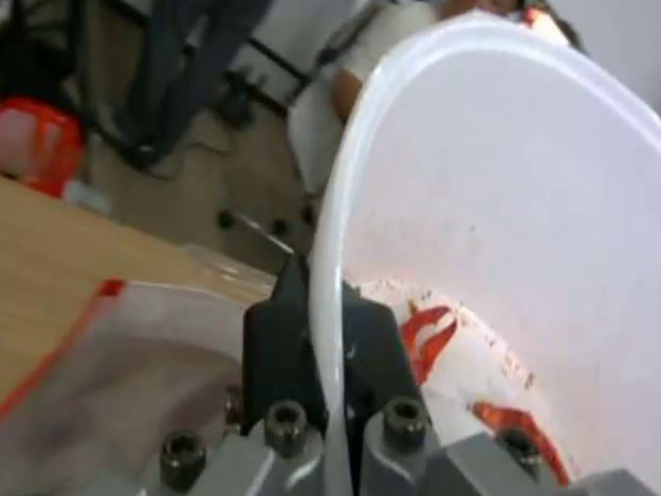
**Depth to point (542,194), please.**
Around 232 millimeters

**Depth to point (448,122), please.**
Around 210 millimeters

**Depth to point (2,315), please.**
Around 450 millimeters

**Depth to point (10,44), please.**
Around 1735 millimeters

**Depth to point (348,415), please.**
Around 111 millimeters

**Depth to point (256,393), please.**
Around 109 millimeters

